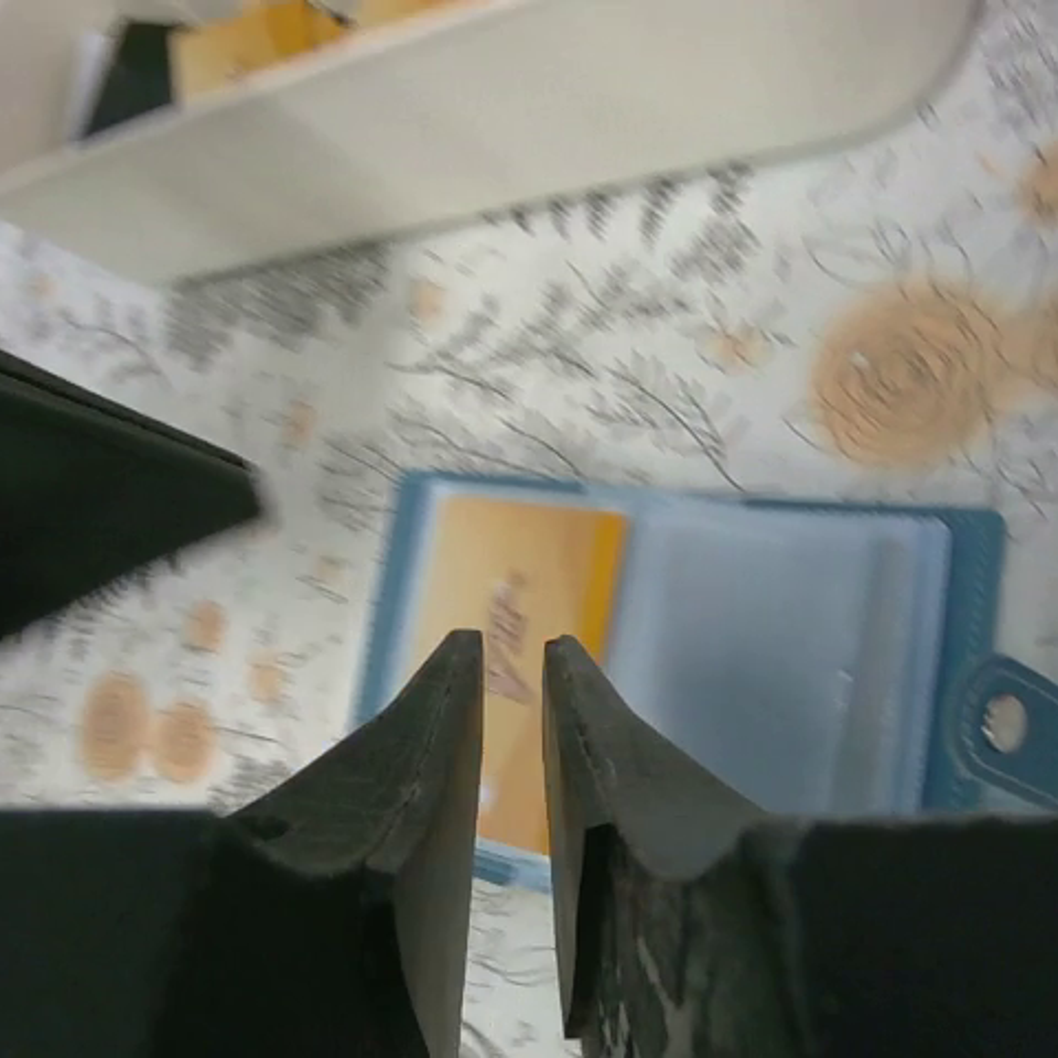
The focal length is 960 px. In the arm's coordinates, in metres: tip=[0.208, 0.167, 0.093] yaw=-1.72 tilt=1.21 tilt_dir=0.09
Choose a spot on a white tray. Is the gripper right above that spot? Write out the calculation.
White tray: pixel (490, 104)
Spot straight below the gripper: (727, 701)
Error right in the picture ≈ -0.032 m
Error up in the picture ≈ 0.146 m
Picture right, in the arm's axes = (cos(yaw), sin(yaw)) = (cos(-1.72), sin(-1.72)) = (-0.149, -0.989)
Picture up, in the arm's axes = (-sin(yaw), cos(yaw)) = (0.989, -0.149)
Move = error right × picture right + error up × picture up = -0.032 × (-0.149, -0.989) + 0.146 × (0.989, -0.149) = (0.149, 0.010) m
Target = tip + move = (0.208, 0.167) + (0.149, 0.010) = (0.357, 0.177) m
Distance to move = √(0.149² + 0.010²) = 0.149 m
Lined up (within 0.02 m)? 0.149 ≥ 0.02, so no
